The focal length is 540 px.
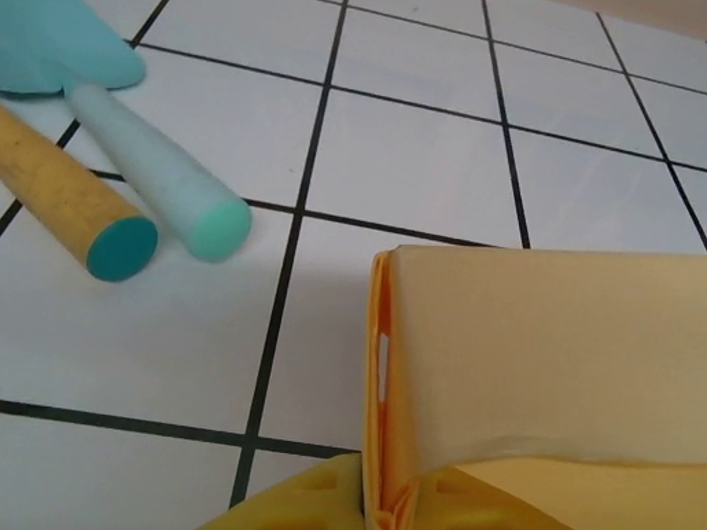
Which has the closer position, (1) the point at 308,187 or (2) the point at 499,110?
(1) the point at 308,187

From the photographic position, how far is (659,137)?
32.5cm

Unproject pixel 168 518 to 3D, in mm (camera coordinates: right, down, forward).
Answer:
(-49, 66, 141)

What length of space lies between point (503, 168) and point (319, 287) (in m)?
0.13

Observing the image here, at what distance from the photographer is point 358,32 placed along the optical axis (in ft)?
1.11

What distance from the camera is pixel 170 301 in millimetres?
186

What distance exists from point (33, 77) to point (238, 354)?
155 millimetres

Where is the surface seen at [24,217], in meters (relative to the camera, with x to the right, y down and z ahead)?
(-0.117, -0.017, 0.199)

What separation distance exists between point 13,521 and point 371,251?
0.465ft

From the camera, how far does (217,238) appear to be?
0.19 m

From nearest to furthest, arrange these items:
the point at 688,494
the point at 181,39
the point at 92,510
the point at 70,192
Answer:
1. the point at 688,494
2. the point at 92,510
3. the point at 70,192
4. the point at 181,39

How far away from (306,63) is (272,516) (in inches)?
10.82

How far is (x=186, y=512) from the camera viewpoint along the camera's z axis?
0.14 meters

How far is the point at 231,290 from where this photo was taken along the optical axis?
19.3cm

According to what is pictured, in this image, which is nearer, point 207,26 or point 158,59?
point 158,59

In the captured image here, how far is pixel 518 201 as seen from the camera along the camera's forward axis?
25.7 centimetres

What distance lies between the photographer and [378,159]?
0.848ft

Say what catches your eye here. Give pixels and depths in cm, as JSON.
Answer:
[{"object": "yellow paper box", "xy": [601, 357], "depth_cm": 5.9}]
